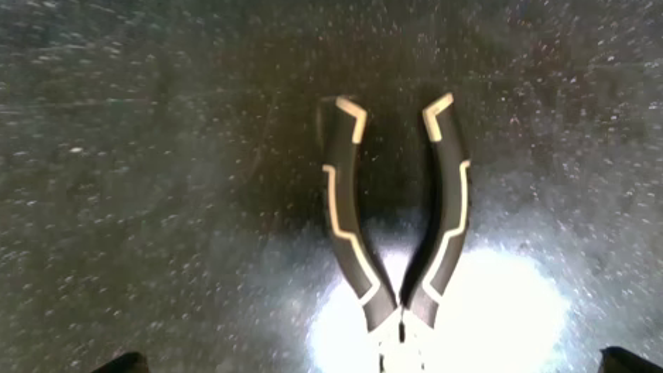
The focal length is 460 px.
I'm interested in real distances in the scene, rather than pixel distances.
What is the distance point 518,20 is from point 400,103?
0.057 meters

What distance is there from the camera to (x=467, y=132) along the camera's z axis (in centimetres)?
18.6

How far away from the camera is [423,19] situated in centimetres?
18.4

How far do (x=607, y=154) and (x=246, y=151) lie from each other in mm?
149

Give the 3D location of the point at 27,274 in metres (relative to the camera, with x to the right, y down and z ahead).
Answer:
(-0.130, 0.038, 0.202)

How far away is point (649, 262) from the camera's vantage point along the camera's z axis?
186 mm

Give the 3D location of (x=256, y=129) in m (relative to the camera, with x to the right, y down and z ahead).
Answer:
(-0.030, -0.023, 0.191)

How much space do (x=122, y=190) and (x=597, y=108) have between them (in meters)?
0.199

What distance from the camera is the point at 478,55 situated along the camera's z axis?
18.3cm

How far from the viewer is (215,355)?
7.87 inches

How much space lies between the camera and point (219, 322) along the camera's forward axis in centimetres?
19.9

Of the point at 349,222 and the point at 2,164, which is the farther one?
the point at 2,164

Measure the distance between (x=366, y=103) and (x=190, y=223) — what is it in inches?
3.50

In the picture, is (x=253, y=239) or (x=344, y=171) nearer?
(x=344, y=171)

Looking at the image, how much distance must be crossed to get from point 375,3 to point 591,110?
9.8 centimetres

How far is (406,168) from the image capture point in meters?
0.189

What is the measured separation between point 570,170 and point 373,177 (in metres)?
0.082

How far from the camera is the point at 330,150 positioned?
0.578 feet

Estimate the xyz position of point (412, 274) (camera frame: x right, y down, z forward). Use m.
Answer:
(0.034, 0.038, 0.191)

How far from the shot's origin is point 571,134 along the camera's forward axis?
18.4 centimetres
